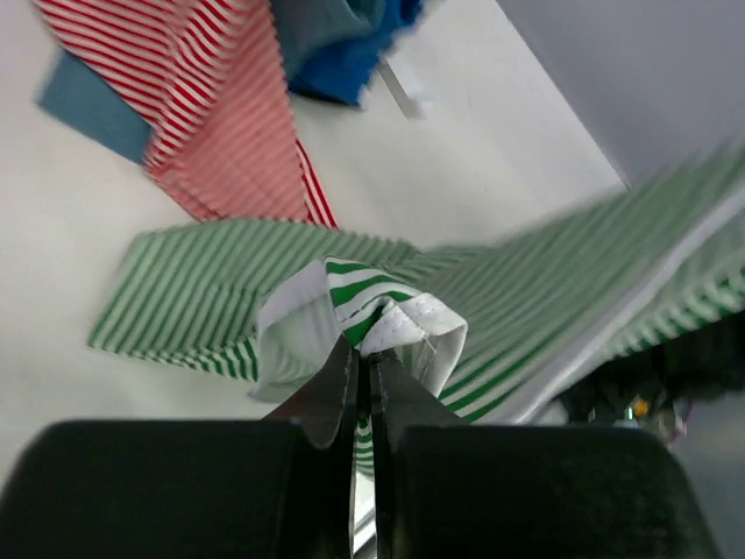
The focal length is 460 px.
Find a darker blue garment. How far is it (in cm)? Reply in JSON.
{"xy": [76, 96], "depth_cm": 38.0}
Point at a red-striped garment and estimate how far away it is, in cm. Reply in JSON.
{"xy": [194, 64], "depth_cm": 32.8}
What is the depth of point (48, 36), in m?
0.393
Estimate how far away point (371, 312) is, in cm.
12.6
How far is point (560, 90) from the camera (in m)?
0.656
